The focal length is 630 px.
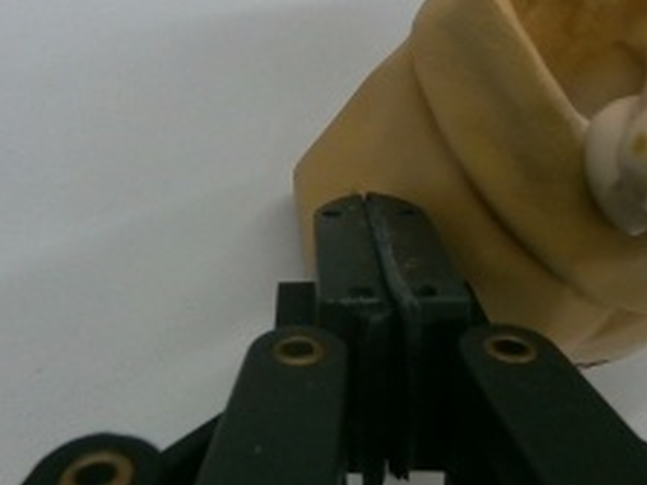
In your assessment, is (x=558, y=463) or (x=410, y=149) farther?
(x=410, y=149)

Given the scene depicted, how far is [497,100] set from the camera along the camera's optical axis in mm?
72

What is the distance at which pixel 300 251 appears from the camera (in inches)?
5.76

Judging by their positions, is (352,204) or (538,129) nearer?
(538,129)

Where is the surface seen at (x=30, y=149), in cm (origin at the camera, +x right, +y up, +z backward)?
(-6.5, 2.1, -13.8)

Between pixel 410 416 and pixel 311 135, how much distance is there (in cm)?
10.0

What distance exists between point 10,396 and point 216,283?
45mm

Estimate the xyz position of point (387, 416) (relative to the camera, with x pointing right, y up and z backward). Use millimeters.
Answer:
(8, -21, -76)

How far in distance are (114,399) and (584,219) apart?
91mm

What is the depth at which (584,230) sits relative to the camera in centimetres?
7.9

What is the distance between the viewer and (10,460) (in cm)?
11.3

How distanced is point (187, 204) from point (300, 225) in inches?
1.10

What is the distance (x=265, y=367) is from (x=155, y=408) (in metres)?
0.064

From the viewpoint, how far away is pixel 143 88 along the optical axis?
154 mm

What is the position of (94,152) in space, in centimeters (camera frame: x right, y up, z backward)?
(-5.2, 2.1, -14.2)

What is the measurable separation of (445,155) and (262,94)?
89 mm

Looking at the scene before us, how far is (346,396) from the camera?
66 mm

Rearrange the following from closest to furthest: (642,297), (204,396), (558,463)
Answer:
(558,463)
(642,297)
(204,396)

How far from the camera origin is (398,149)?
92mm

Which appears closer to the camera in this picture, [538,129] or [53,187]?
[538,129]

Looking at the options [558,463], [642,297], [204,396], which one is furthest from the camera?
[204,396]

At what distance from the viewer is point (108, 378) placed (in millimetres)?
123

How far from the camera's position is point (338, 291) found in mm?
78
